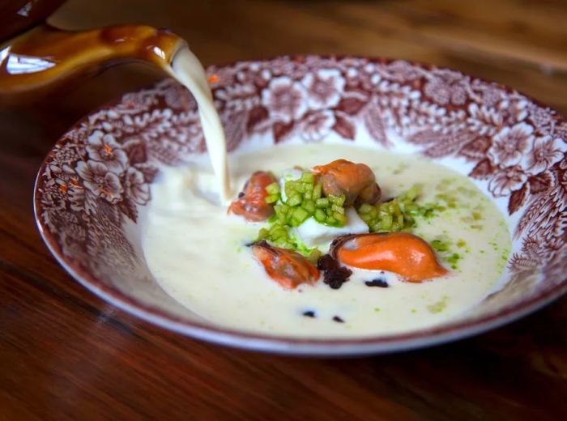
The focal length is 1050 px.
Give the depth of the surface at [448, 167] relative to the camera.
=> 510 mm
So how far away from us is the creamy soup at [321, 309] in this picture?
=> 409 mm
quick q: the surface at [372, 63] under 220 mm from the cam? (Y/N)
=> N
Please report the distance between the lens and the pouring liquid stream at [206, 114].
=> 484 mm
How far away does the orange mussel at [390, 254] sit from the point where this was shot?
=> 426 mm
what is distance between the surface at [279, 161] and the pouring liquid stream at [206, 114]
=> 55 mm
